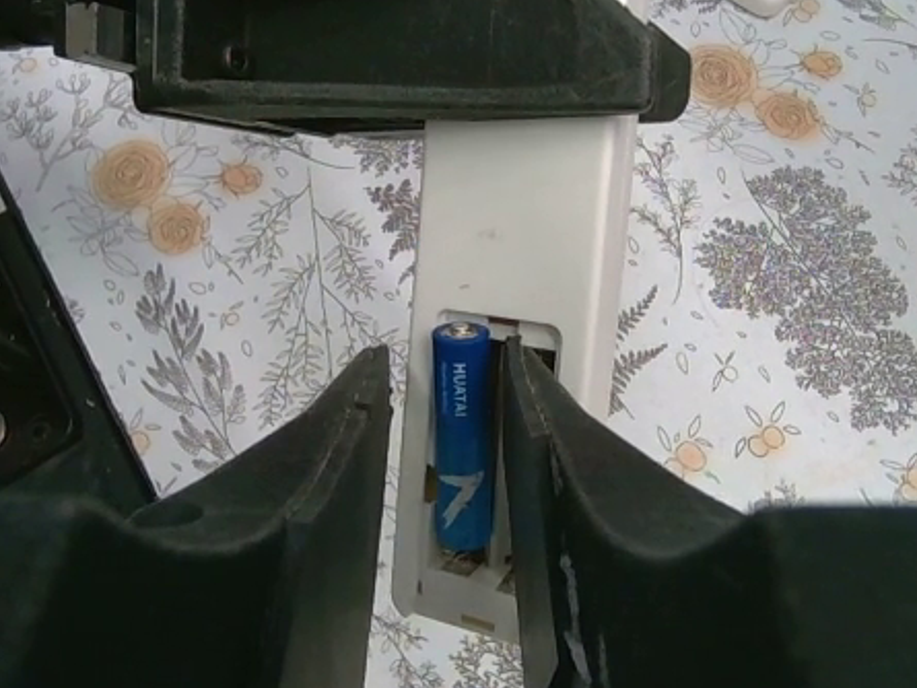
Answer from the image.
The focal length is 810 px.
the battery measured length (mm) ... 45
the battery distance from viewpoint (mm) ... 143
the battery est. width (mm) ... 10
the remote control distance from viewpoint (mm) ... 138
